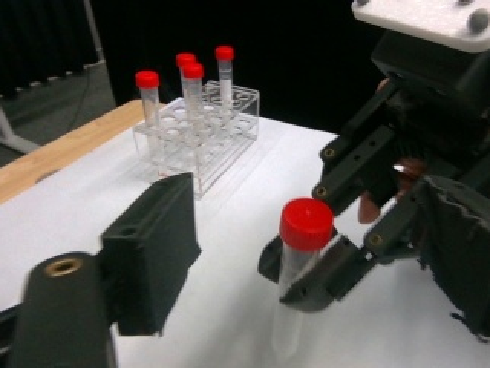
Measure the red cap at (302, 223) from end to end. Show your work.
Actual size ~ 2.1 cm
Edge pixels: (280, 221), (332, 227)
Apparent size = sqrt((332 - 280)**2 + (227 - 221)**2) = 52 px
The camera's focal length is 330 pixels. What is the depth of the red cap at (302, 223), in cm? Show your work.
Distance from the camera = focal length * actual size / apparent size = 330 * 2.1 / 52 = 13.3 cm
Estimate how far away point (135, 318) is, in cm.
7.8
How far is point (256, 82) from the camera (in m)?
1.112
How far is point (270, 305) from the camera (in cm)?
27.8
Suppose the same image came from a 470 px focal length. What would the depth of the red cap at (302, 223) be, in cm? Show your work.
Distance from the camera = focal length * actual size / apparent size = 470 * 2.1 / 52 = 19.0 cm
